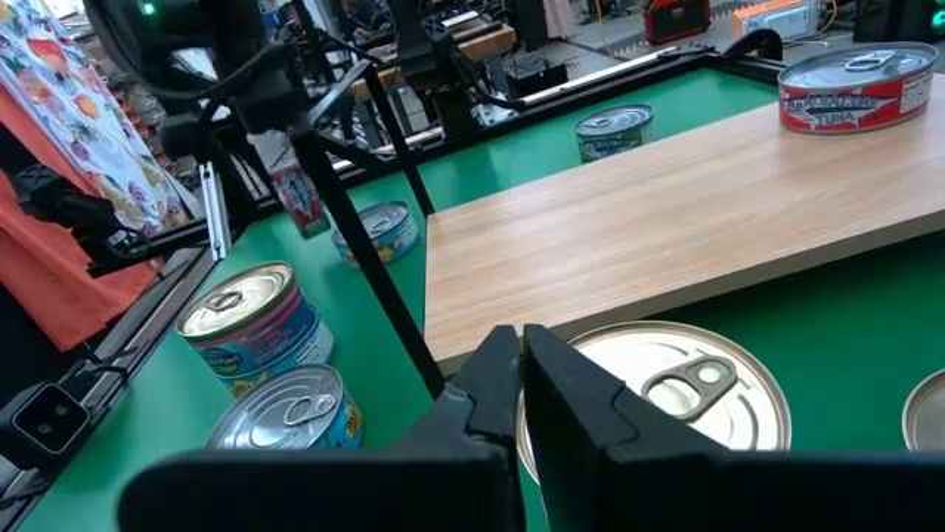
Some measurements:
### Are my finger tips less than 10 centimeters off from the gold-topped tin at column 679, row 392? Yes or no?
Yes

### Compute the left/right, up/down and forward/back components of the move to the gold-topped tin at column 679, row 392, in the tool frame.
Right by 5.9 centimeters / down by 3.9 centimeters / forward by 3.8 centimeters

